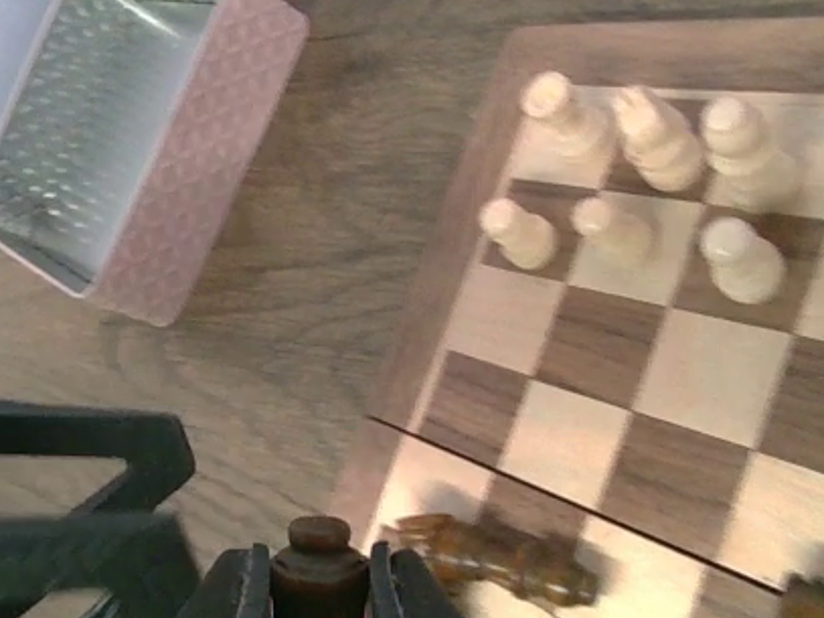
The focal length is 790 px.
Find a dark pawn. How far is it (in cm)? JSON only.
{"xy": [533, 566], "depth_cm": 20.4}
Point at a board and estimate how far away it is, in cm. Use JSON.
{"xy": [721, 444], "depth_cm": 19.3}
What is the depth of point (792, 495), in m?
0.180
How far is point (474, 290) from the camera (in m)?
0.252
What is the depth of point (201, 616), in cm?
7.4
